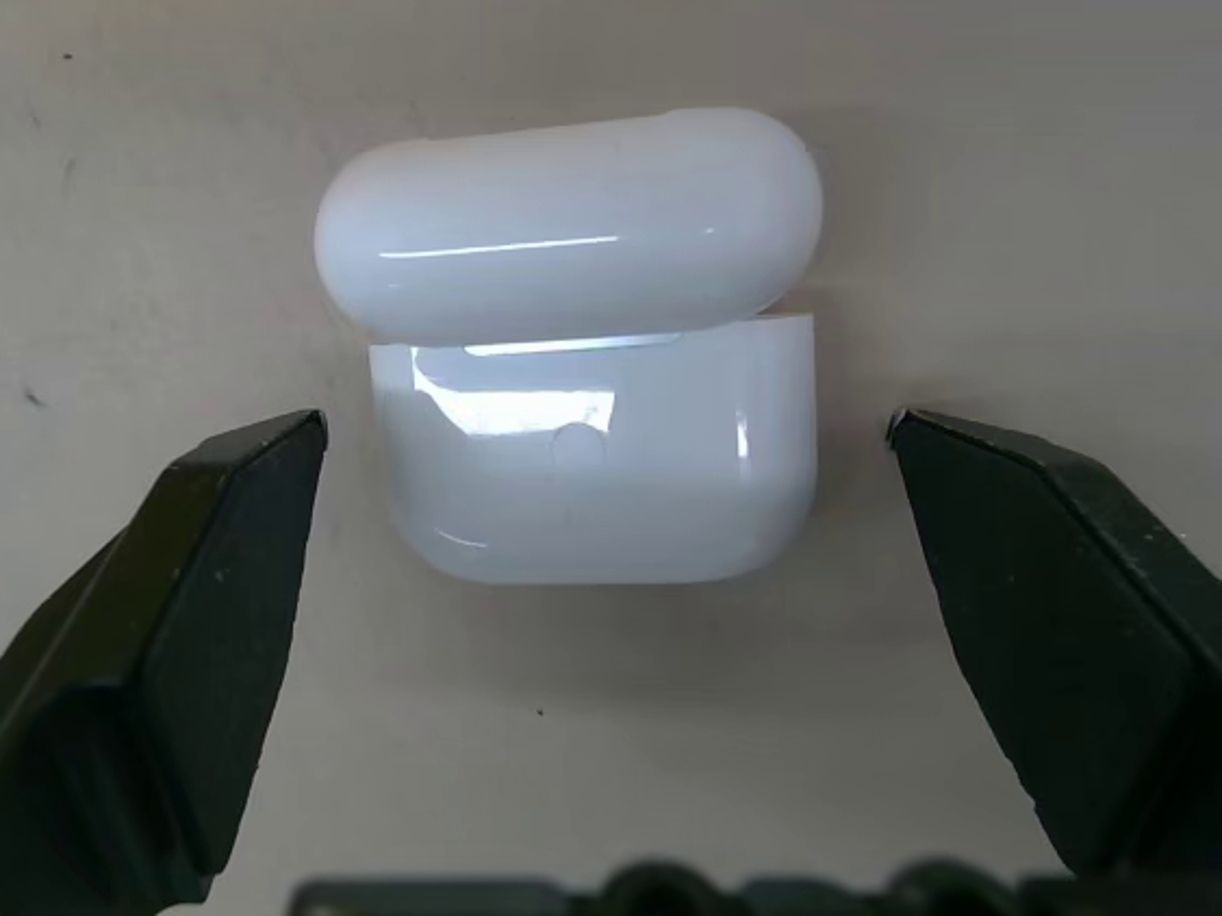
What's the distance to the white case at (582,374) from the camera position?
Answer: 9.1 centimeters
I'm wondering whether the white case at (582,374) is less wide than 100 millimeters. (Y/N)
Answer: Y
